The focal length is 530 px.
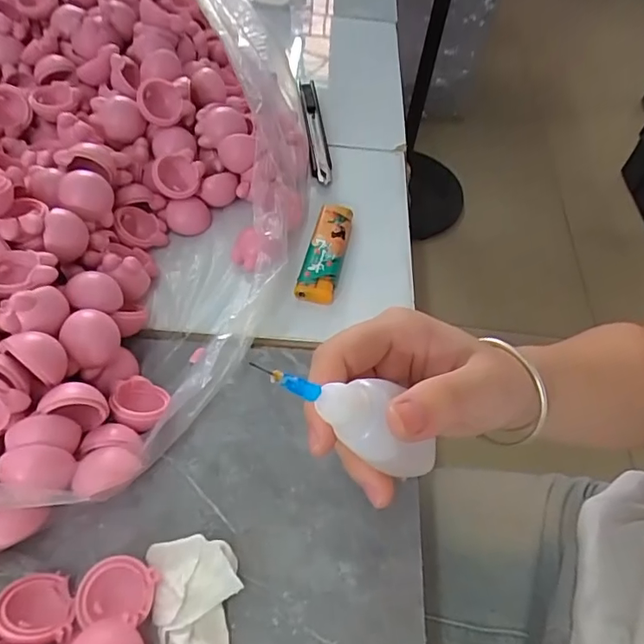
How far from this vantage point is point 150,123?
339 millimetres

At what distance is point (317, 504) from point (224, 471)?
4.9cm

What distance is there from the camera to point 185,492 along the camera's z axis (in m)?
0.255

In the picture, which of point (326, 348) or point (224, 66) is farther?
point (224, 66)

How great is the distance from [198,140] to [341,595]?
0.937ft

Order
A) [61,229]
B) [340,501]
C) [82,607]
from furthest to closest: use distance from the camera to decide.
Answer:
[61,229]
[340,501]
[82,607]

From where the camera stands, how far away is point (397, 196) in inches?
15.56

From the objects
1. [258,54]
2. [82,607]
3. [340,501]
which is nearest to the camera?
[82,607]

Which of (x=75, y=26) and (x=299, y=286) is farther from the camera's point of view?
(x=75, y=26)

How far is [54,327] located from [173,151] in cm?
14.2

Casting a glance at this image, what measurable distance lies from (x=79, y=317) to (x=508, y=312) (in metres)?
2.132

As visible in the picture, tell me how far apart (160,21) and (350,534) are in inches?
14.19

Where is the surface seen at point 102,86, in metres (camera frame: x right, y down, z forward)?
(-0.150, -0.161, 0.361)

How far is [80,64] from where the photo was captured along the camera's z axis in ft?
1.230

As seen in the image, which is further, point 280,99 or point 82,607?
point 280,99

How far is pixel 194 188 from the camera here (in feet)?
1.119

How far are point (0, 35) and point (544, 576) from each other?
55.3cm

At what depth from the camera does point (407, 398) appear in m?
0.198

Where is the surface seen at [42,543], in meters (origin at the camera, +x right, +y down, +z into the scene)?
(-0.124, 0.099, 0.235)

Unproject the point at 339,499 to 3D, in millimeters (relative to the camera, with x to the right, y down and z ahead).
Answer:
(9, 86, 255)

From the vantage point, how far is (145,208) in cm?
33.7

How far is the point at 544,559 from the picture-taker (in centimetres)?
40.9

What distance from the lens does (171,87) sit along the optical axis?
33.7cm
